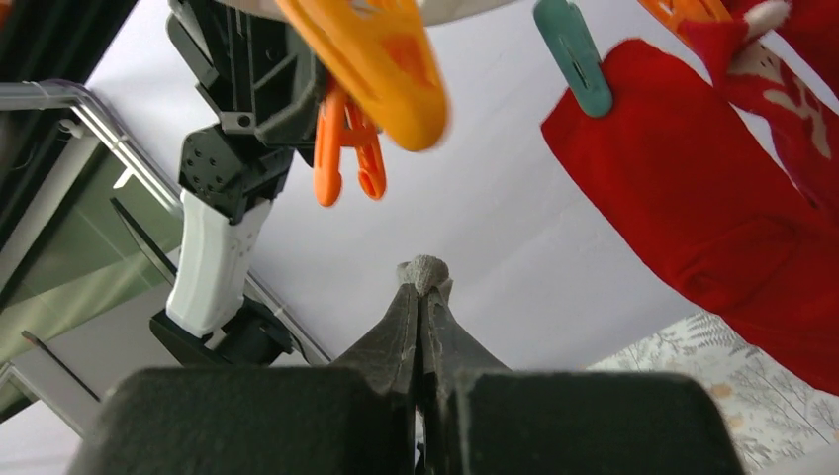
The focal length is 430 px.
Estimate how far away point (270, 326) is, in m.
0.499
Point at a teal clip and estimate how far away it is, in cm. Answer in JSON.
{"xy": [593, 103], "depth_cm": 19.2}
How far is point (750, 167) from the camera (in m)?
0.190
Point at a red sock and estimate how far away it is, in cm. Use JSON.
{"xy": [668, 163], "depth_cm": 19.5}
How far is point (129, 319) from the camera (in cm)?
228.8
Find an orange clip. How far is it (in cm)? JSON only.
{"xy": [339, 129], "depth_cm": 15.1}
